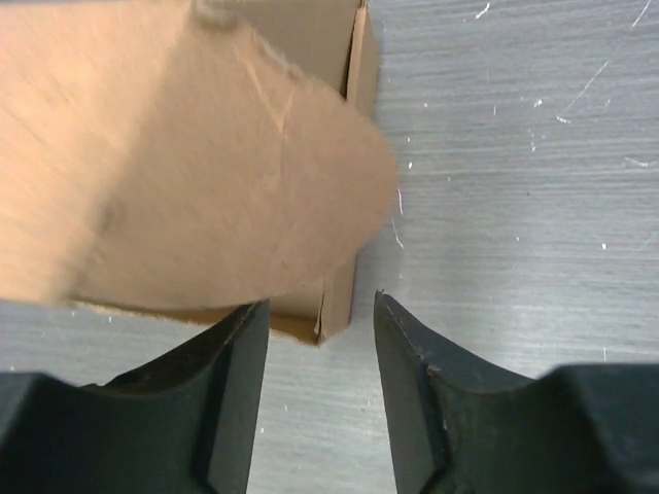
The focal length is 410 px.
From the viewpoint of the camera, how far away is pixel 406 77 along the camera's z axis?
272 mm

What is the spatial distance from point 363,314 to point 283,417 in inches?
3.49

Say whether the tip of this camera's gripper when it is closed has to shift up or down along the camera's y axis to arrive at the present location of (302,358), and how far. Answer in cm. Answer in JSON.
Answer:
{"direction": "down", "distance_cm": 5.4}

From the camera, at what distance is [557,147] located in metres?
0.247

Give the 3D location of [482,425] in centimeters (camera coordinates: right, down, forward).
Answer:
(2.0, 2.2, 5.0)

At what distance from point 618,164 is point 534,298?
0.094m

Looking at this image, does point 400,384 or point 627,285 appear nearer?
point 400,384

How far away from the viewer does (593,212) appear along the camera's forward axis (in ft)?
0.786

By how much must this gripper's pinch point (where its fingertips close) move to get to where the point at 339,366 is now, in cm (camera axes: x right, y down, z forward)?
(1.2, 5.8, 11.7)

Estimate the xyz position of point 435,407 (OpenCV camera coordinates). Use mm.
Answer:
(19, 26, 68)

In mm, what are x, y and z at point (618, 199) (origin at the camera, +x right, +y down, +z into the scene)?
(175, -31, 237)

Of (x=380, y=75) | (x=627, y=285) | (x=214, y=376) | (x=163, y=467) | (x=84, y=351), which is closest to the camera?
(x=163, y=467)

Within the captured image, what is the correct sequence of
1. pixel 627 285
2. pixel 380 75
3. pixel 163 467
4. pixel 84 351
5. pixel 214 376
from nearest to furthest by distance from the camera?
pixel 163 467 < pixel 214 376 < pixel 627 285 < pixel 380 75 < pixel 84 351

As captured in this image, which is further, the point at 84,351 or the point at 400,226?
the point at 84,351

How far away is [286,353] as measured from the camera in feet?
0.901

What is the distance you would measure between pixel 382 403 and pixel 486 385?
0.676 feet

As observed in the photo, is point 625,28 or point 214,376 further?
point 625,28

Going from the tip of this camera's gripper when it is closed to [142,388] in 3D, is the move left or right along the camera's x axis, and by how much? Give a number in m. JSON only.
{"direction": "left", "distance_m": 0.027}

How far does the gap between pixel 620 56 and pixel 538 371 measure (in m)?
0.197

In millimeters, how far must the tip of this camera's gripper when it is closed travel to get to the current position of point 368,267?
122

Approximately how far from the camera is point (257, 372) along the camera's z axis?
12.7cm

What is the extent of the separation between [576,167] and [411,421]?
0.224 m

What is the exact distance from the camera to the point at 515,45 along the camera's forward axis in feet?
0.844

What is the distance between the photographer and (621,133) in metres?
0.240

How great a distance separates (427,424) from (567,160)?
23.3cm

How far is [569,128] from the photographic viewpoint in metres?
0.246

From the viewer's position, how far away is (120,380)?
7.3 centimetres
